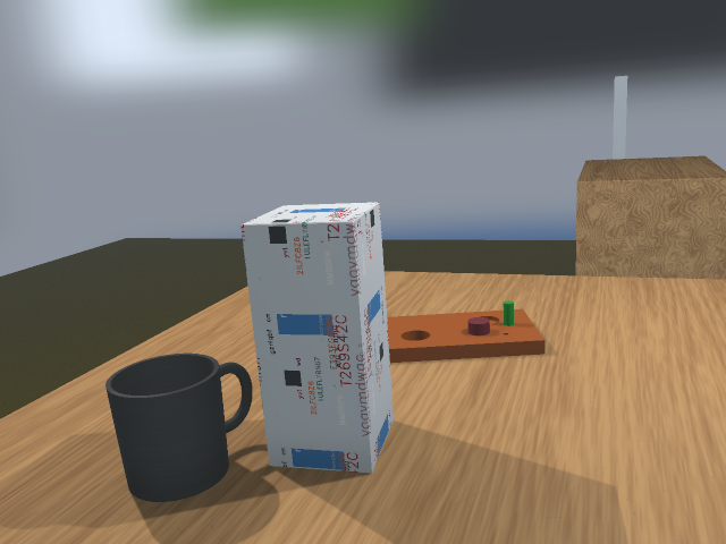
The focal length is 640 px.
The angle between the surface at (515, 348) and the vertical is 0°.
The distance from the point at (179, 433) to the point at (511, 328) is 42.7 centimetres.
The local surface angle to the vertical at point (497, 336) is 90°.
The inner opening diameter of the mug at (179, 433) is 8.1 centimetres.
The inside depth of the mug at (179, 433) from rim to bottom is 8.2 centimetres.
